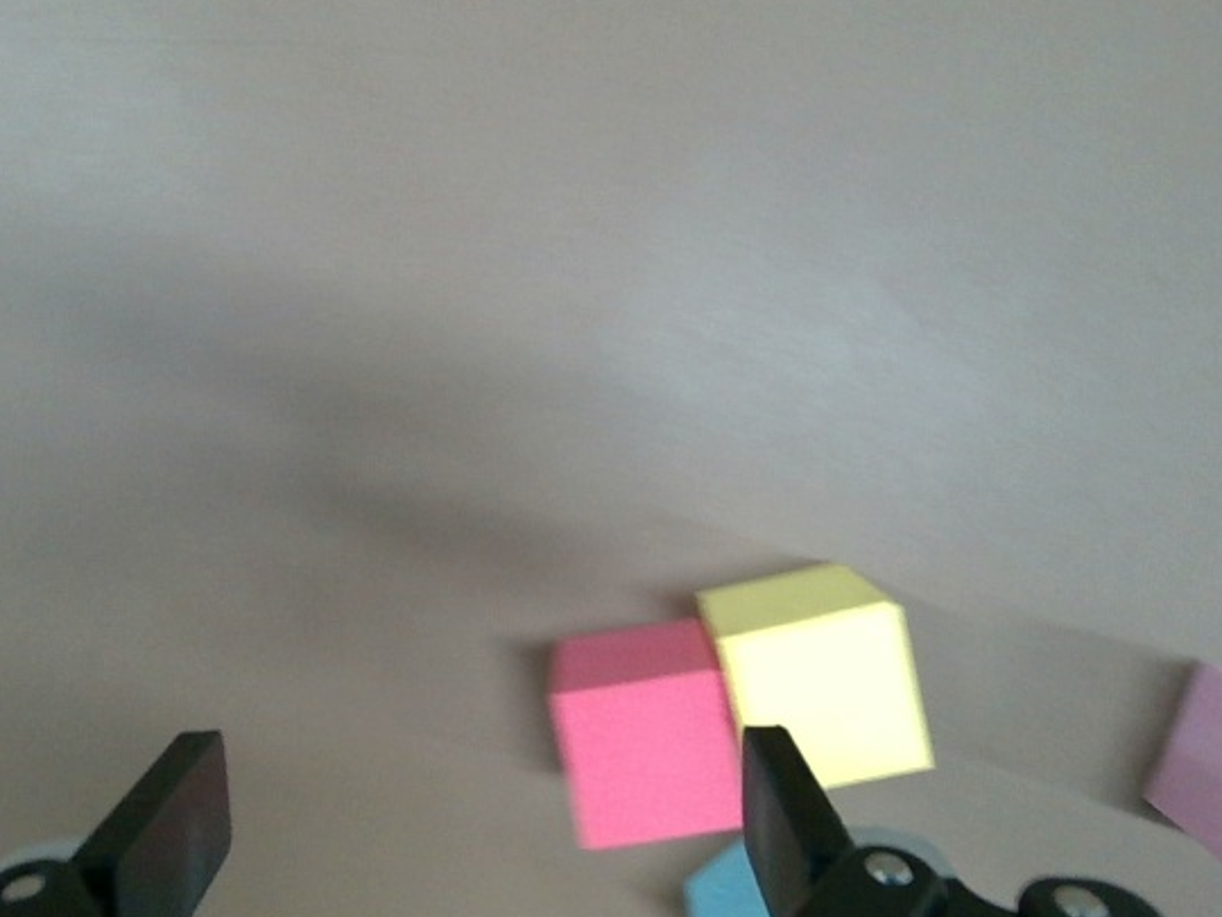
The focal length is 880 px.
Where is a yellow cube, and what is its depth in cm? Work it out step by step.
Location: (818, 673)
Endpoints: (794, 573), (841, 785)
Size in pixels = √((841 − 794)² + (785 − 573)²) = 217 px
Real size ≈ 7.9 cm
Depth = focal length × real size / size in pixels = 880 × 7.9 / 217 = 32.0 cm
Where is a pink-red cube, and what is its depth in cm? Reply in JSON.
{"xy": [646, 730], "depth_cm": 31.1}
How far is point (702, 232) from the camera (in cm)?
35.3
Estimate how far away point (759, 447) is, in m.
0.359
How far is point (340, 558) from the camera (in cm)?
37.1
